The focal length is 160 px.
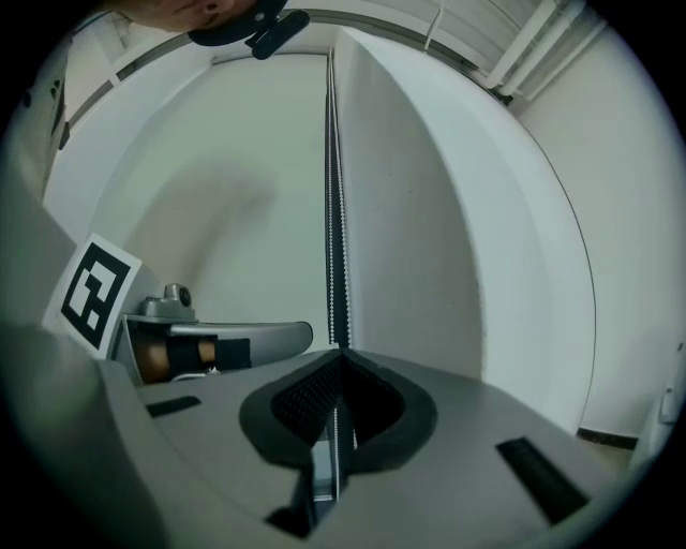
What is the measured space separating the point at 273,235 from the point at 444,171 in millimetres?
234

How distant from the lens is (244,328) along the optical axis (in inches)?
3.55

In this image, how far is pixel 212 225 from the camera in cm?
21.7

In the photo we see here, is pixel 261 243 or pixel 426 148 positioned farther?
pixel 261 243

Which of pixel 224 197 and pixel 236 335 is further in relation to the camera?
pixel 224 197

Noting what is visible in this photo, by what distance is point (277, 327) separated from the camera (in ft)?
0.347

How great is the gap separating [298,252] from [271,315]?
10.1 cm

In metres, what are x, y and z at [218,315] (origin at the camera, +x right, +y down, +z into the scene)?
(-0.180, 0.062, 0.196)

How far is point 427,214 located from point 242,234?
250 millimetres

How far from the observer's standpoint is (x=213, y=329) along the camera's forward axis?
7.8cm

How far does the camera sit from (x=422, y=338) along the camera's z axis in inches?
3.83

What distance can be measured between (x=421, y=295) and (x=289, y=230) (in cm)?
21.4

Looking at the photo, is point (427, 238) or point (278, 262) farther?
point (278, 262)

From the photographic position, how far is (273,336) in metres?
0.102

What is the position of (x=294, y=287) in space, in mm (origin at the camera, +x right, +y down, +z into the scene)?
(-71, 22, 229)

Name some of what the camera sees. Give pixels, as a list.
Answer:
- bead chain [343, 236]

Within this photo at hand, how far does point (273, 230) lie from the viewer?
0.238 meters

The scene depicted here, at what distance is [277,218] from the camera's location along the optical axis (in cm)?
24.3
